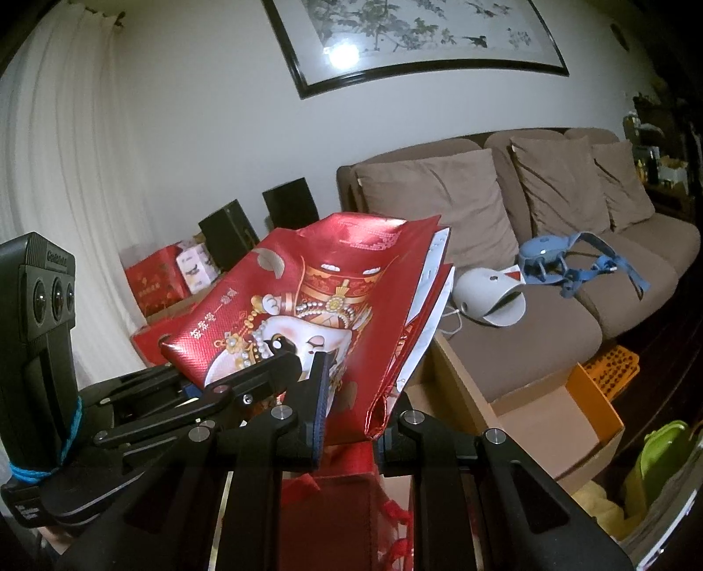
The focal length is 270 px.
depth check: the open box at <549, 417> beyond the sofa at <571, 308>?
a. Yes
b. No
b.

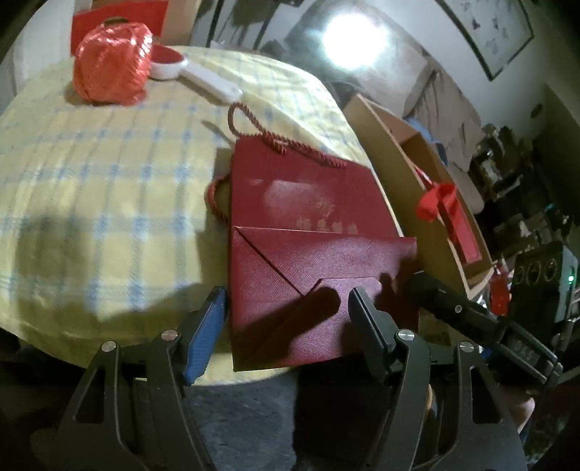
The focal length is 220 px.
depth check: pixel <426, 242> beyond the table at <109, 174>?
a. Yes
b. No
a.

